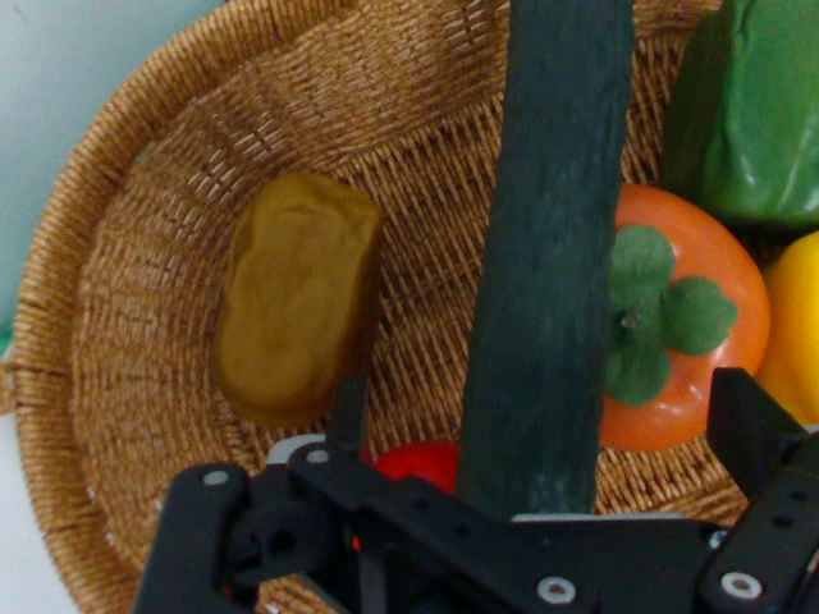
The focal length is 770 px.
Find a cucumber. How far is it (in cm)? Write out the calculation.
Location: (532, 393)
Opposite edges: (484, 252), (606, 263)
Size in pixels = sqrt((606 - 484)^2 + (263 - 252)^2) = 122 px
Physical size ≈ 3.4 cm
Depth = focal length * physical size / size in pixels = 770 * 3.4 / 122 = 21.5 cm
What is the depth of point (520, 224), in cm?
21.0
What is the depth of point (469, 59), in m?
0.305
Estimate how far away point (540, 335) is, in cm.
20.2
